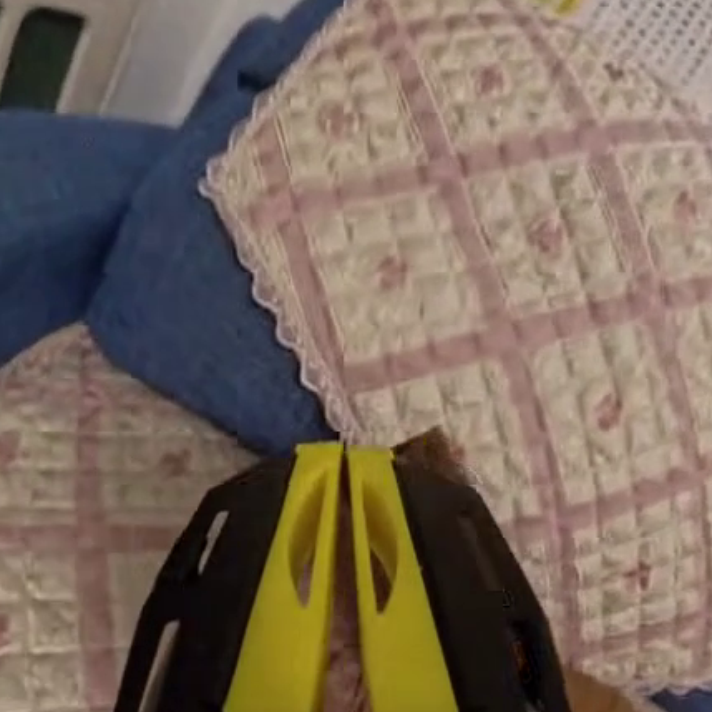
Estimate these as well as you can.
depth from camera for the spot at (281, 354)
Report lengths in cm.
59.2 cm
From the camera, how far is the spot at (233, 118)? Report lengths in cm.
64.4 cm
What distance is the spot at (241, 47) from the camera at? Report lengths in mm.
765 mm
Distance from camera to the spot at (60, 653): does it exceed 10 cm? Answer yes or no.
Yes
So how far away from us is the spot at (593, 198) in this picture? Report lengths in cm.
60.4 cm
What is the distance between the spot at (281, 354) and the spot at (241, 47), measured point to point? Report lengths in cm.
61.3 cm
